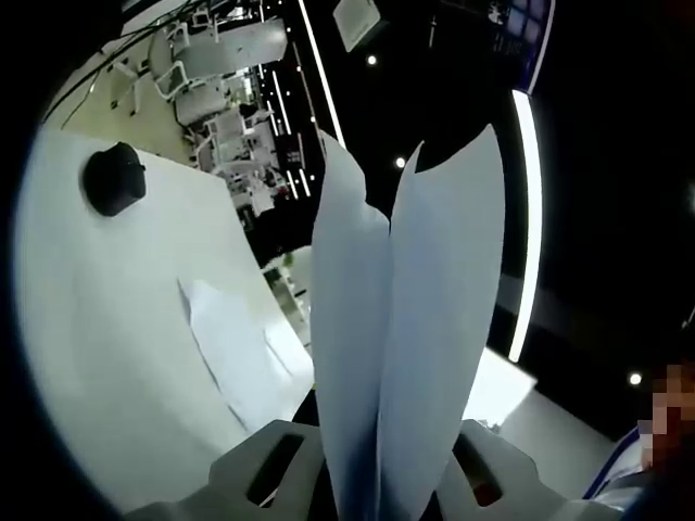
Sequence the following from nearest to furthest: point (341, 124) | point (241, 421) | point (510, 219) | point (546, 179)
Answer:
point (241, 421)
point (546, 179)
point (510, 219)
point (341, 124)

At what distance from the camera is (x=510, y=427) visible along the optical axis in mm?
1608

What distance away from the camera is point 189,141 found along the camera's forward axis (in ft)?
6.335

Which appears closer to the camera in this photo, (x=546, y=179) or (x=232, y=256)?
(x=232, y=256)

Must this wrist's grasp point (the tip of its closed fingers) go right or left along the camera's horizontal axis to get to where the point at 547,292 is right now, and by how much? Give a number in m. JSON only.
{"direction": "right", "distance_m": 1.904}

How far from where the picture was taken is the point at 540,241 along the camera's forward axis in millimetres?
1447

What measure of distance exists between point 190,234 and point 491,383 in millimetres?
3068

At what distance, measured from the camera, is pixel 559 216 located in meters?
1.514

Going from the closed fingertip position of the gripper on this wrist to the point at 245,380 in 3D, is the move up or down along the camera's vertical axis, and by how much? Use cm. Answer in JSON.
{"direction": "down", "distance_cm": 12.5}

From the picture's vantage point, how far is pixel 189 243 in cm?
27.4

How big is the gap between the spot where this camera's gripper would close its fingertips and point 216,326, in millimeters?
263

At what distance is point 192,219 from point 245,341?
0.803ft

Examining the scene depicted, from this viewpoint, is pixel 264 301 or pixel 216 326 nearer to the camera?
pixel 216 326

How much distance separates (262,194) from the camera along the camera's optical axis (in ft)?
11.021

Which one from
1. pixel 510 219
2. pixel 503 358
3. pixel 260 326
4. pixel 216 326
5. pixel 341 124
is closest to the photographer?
pixel 216 326

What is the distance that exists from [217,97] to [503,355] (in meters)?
5.148

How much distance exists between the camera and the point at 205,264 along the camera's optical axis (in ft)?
1.049

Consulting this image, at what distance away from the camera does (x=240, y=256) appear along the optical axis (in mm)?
649

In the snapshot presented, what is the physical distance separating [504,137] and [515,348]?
7.527 ft

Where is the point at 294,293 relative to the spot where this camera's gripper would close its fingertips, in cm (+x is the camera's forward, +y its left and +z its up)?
(339.0, 118.0, -46.3)

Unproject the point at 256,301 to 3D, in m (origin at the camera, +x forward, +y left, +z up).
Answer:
(0.634, 0.342, -0.121)

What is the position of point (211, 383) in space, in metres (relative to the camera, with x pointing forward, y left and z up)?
(0.174, 0.167, -0.130)

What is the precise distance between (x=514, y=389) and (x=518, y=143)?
2.709 meters

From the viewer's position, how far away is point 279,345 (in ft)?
2.099

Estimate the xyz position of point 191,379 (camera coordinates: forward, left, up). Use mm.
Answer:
(144, 166, -110)

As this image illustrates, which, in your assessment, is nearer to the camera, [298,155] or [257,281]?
[257,281]

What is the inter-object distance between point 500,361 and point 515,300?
0.849 m
